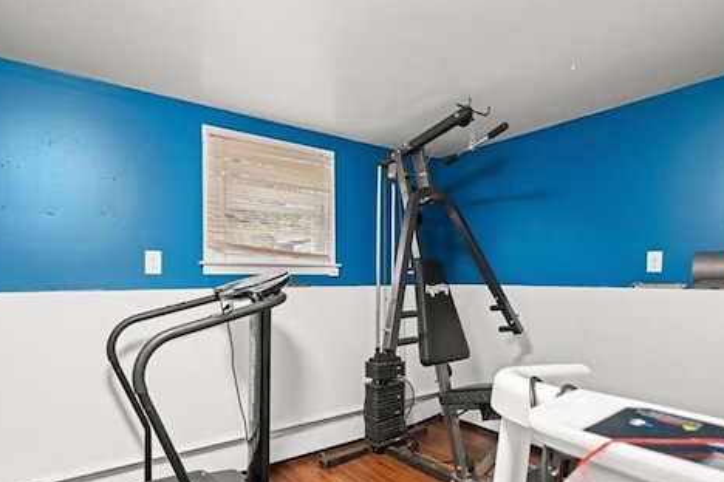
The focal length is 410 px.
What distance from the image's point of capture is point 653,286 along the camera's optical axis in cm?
220

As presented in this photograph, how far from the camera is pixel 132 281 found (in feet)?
6.84

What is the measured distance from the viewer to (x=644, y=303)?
2.13m

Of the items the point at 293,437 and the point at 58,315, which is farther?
the point at 293,437

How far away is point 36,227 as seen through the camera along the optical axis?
185 centimetres

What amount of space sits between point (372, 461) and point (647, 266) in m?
1.95

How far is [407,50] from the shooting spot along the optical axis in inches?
73.9

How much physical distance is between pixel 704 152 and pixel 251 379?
2.50 metres

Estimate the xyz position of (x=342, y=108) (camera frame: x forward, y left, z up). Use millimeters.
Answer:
(2515, 121, 770)

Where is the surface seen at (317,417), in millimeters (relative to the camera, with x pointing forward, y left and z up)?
(2554, 288, -1148)

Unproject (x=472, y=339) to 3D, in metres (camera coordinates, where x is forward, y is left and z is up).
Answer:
(3.06, -0.82, -0.75)

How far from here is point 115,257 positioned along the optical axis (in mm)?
2044

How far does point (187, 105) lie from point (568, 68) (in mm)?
1985

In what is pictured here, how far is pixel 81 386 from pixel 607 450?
2.11 meters

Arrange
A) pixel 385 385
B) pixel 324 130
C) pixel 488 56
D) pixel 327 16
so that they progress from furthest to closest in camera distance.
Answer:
1. pixel 324 130
2. pixel 385 385
3. pixel 488 56
4. pixel 327 16

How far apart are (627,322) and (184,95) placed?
8.76ft

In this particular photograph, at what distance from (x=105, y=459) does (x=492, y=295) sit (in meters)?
2.37

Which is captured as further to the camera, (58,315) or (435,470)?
(435,470)

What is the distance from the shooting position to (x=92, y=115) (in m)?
2.04

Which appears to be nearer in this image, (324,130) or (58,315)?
(58,315)

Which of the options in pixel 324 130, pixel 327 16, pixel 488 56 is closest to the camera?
pixel 327 16

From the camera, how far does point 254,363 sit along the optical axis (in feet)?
5.80

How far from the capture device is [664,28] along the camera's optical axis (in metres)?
1.76
